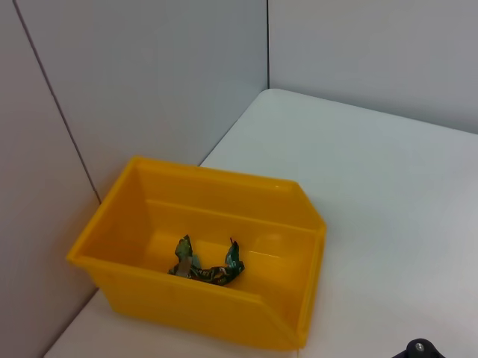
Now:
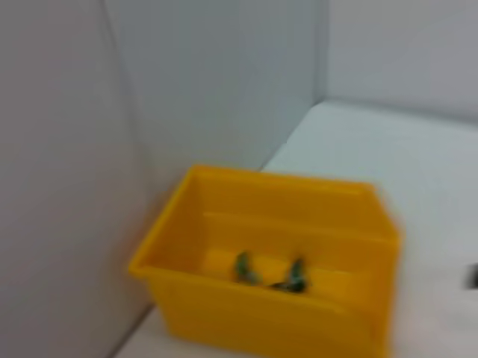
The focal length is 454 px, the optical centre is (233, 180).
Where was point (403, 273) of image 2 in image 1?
[330, 258]
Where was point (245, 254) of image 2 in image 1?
[186, 239]
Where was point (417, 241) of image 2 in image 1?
[346, 228]
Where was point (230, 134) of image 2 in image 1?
[176, 123]
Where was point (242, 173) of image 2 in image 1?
[181, 166]
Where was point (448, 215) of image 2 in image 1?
[376, 204]
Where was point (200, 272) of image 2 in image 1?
[144, 254]
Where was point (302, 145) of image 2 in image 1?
[251, 129]
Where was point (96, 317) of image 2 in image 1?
[39, 300]
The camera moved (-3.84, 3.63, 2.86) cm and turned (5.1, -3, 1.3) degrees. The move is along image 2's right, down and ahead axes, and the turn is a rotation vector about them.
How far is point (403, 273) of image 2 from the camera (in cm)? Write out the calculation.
Match in image 1: (330, 258)
Lens distortion: small
Without the rotation = (330, 258) rotated by (-5.1, 3, -1.3) degrees = (360, 299)
Disparity in x = 360 − 403 = -43 px
Pixels from centre = 360 − 233 = 127 px
Depth = (focal length × move right − pixels from centre × move ahead) / disparity = (454 × (-3.84) − 127 × 2.86) / (-43) = (-1743.36 − 363.22) / (-43) = -2106.58 / (-43) = 49.0 cm
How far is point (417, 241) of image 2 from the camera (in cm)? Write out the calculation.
Match in image 1: (346, 228)
Lens distortion: small
Without the rotation = (346, 228) rotated by (-5.1, 3, -1.3) degrees = (375, 267)
Disparity in x = 375 − 417 = -42 px
Pixels from centre = 375 − 233 = 142 px
Depth = (focal length × move right − pixels from centre × move ahead) / disparity = (454 × (-3.84) − 142 × 2.86) / (-42) = (-1743.36 − 406.12) / (-42) = -2149.48 / (-42) = 51.2 cm
